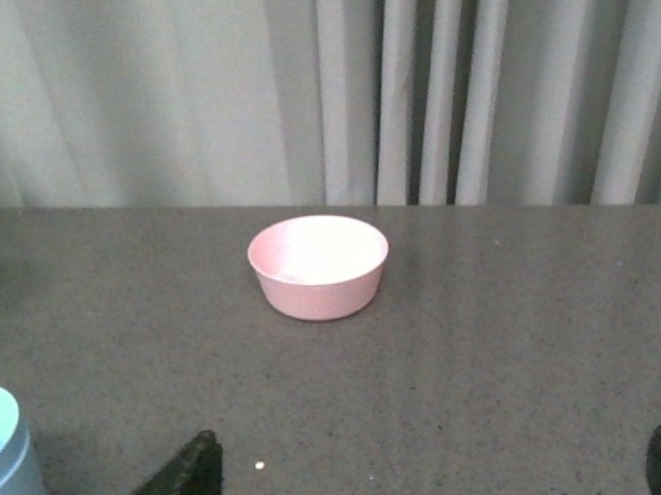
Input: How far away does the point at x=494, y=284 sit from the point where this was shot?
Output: 57.8 centimeters
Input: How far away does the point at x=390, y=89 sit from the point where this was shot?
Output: 66.1 centimeters
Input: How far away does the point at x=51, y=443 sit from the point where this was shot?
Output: 42.2 centimeters
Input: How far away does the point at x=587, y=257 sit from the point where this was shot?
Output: 61.8 centimeters
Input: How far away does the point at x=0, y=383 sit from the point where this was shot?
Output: 48.3 centimeters
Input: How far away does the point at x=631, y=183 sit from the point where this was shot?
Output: 70.4 centimeters
